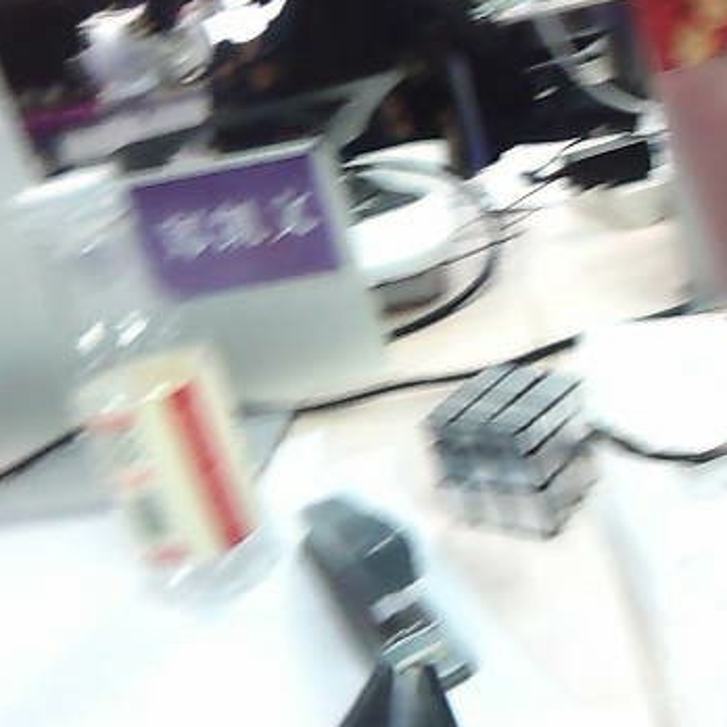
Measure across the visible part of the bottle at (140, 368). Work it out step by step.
Real size ≈ 20.1 cm
Opposite edges: (72, 174), (221, 598)
Size in pixels = √((221 − 72)² + (598 − 174)²) = 449 px
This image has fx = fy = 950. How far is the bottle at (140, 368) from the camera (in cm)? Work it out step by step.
Depth = focal length × real size ÷ size in pixels = 950 × 20.1 ÷ 449 = 42.5 cm
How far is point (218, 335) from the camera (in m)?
0.629
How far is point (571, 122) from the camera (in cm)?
363.1
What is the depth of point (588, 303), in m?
0.697
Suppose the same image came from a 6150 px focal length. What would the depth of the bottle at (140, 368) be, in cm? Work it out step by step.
Depth = focal length × real size ÷ size in pixels = 6150 × 20.1 ÷ 449 = 275.3 cm
